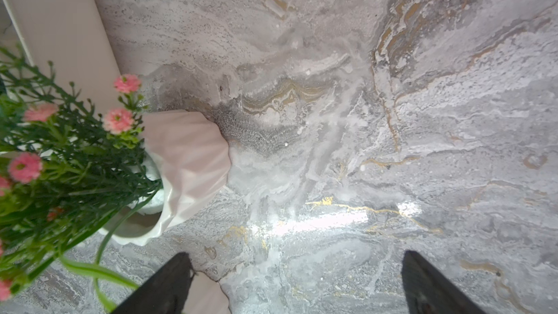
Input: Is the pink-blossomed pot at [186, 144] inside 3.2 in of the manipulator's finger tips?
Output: No
